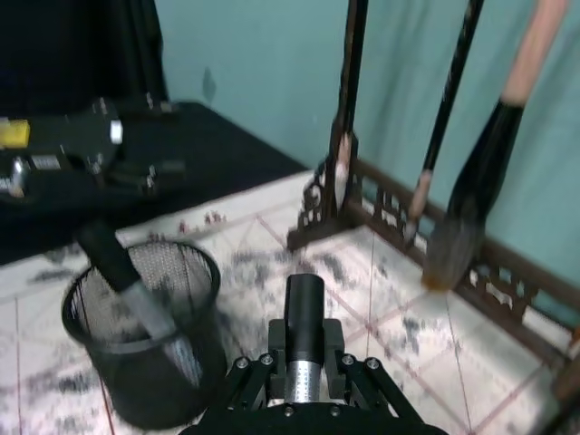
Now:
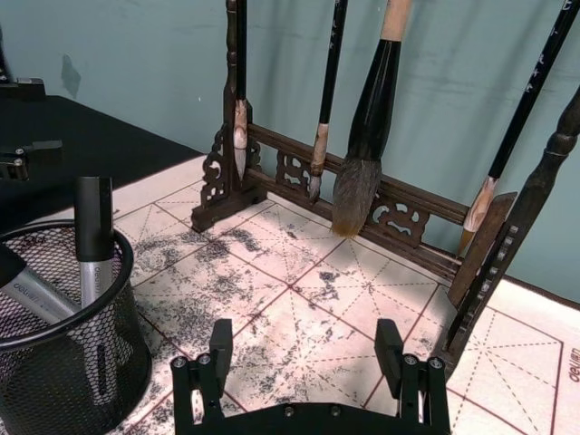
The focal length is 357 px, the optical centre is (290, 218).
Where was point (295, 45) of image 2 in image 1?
[416, 76]
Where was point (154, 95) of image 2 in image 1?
[274, 110]
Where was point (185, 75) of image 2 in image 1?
[304, 95]
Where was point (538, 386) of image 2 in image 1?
out of view
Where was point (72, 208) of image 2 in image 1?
[189, 211]
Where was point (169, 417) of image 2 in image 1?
hidden
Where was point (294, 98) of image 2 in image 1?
[406, 129]
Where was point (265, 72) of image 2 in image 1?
[381, 101]
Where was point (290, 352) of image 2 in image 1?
hidden
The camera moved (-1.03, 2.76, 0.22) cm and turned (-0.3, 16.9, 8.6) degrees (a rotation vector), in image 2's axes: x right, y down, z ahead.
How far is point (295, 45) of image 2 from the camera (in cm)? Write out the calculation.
Same point in image 1: (416, 76)
Lens distortion: small
With the camera's turn undone = (416, 76) rotated by (0.3, -16.9, -8.6) degrees = (285, 72)
Disparity in y = 72 - 45 = 27 px
Pixels from centre = 72 - 218 = -146 px
Depth = (focal length × move down - pixels from centre × move ahead) / disparity = (357 × 2.76 - (-146) × 0.22) / 27 = (985.32 - (-32.12)) / 27 = 1017.44 / 27 = 37.7 cm
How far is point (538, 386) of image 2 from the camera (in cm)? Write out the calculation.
Same point in image 1: out of view, so can't triangulate
Depth ≈ 24.7 cm
